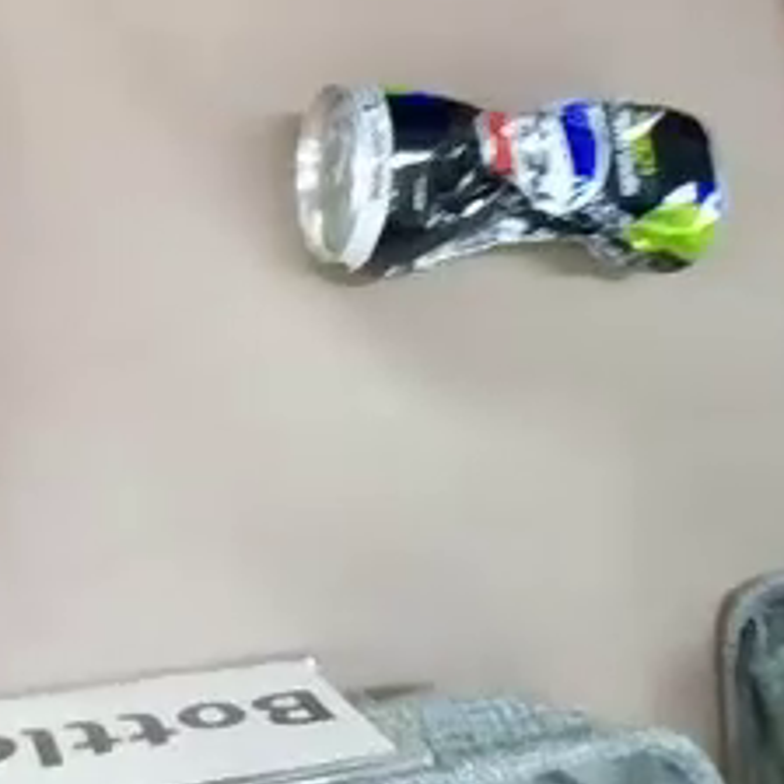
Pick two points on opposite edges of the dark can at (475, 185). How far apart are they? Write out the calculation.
True span ≈ 13.5 cm
Endpoints: (295, 185), (719, 185)
Apparent span = 719 − 295 = 424 px
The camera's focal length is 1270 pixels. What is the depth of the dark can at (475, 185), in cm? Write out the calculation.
Distance from the camera = focal length × true span ÷ apparent span = 1270 × 13.5 ÷ 424 = 40.4 cm
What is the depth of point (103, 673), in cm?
34.7
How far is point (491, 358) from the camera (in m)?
0.416
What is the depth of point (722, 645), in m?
0.445
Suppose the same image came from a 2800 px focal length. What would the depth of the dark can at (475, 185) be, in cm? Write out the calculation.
Distance from the camera = focal length × true span ÷ apparent span = 2800 × 13.5 ÷ 424 = 89.2 cm
